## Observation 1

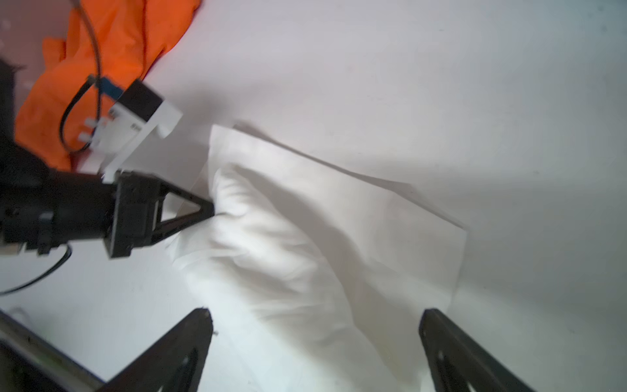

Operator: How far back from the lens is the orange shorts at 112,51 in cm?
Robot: 35.8 centimetres.
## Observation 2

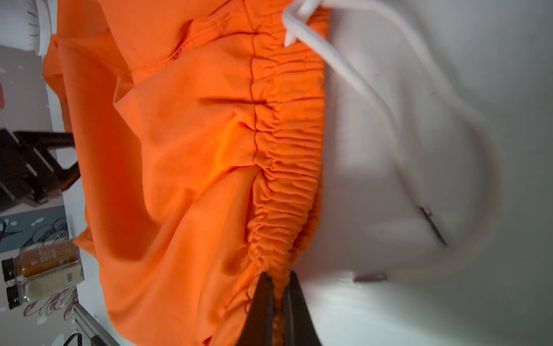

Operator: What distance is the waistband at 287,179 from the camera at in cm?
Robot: 10.1 centimetres.
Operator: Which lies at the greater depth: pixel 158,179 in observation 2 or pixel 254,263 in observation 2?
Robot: Pixel 158,179 in observation 2.
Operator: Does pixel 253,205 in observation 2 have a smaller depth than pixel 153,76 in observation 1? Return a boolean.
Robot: True
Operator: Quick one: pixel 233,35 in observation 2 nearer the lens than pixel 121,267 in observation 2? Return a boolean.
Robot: True
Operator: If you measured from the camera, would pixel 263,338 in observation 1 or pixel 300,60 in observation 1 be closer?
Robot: Pixel 263,338 in observation 1.
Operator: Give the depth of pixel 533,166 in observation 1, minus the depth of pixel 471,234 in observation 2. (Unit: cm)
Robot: 13.1 centimetres.
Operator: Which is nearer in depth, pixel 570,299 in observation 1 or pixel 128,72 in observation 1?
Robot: Pixel 570,299 in observation 1.
